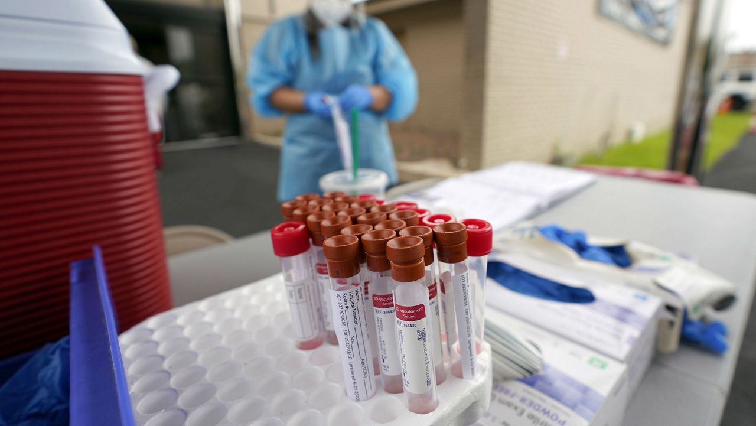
Operator: Give me the depth of the clear plastic cup.
(A) 0.559 m
(B) 1.091 m
Robot: (A) 0.559 m
Operator: Could you estimate how far the brown tube stopper seen at 406,258 is from the camera?
(A) 0.260 m
(B) 0.057 m
(C) 0.122 m
Robot: (A) 0.260 m
Operator: Tell me the distance from the viewpoint to the test tube seen at 413,323.
(A) 0.169 m
(B) 0.264 m
(C) 0.412 m
Robot: (B) 0.264 m
Operator: In this picture, how far from the camera is point 322,321?
(A) 0.334 m
(B) 0.232 m
Robot: (A) 0.334 m
Operator: Length of the straight line joining the clear plastic cup seen at 358,185 and the brown tube stopper seen at 406,258?
(A) 0.106 m
(B) 0.521 m
(C) 0.307 m
(D) 0.180 m
Robot: (C) 0.307 m
